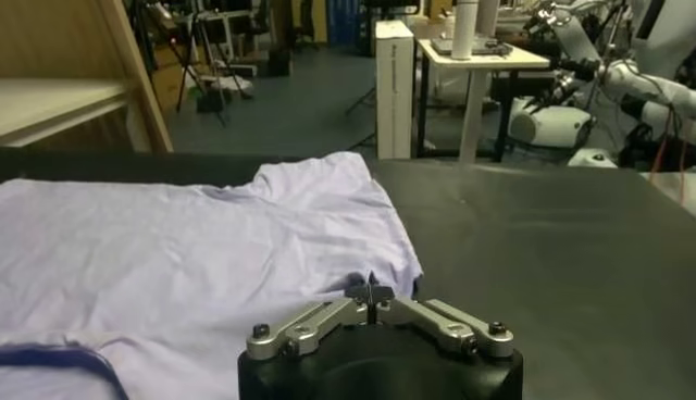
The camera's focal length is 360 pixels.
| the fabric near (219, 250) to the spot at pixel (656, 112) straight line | 5.7 ft |
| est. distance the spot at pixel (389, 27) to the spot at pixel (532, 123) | 5.0 ft |
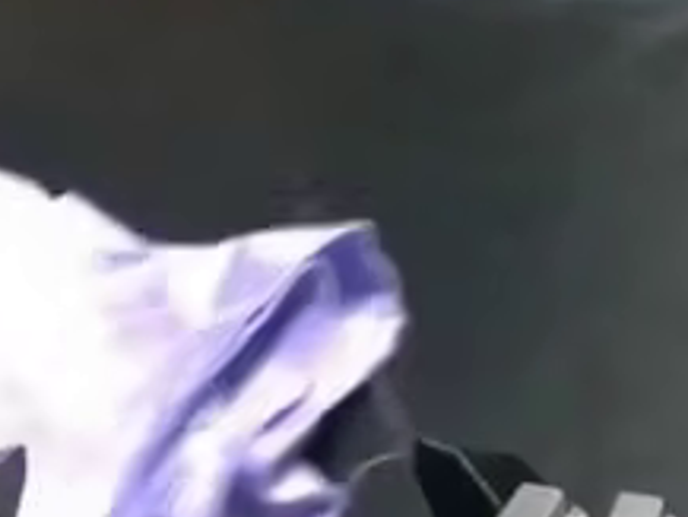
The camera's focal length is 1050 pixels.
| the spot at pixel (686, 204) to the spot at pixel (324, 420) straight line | 0.5 ft |
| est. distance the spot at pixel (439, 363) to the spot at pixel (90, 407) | 0.4 ft |
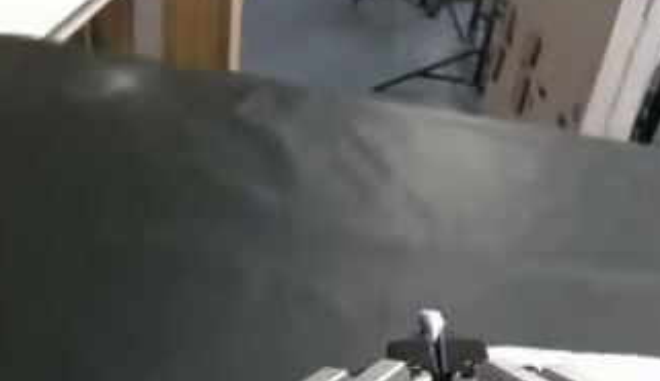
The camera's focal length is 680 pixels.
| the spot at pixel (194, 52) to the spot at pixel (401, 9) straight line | 7.9 ft |
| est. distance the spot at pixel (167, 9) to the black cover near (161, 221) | 2.7 ft |
